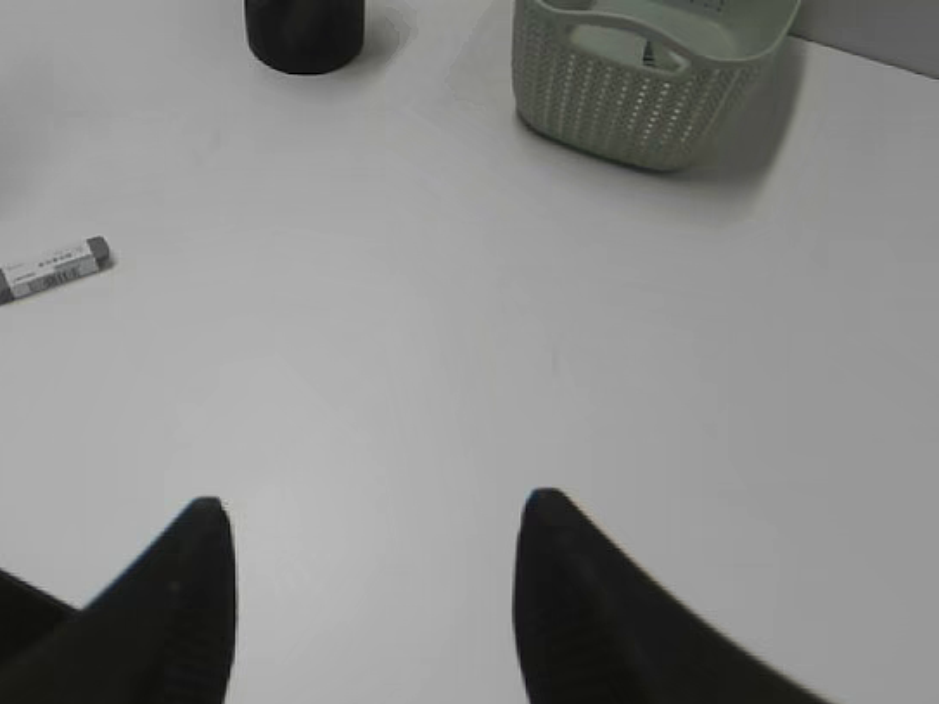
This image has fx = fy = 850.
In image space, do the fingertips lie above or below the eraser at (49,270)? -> below
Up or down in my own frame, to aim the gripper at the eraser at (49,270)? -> down
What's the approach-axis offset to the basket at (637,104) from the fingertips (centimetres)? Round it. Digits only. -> 39
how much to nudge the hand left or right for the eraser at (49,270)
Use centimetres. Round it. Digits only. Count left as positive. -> 16
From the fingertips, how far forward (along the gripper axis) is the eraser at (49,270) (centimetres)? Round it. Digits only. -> 33
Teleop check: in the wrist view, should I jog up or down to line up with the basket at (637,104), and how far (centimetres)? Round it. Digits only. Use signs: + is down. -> -2
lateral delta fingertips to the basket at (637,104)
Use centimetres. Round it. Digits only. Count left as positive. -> -15
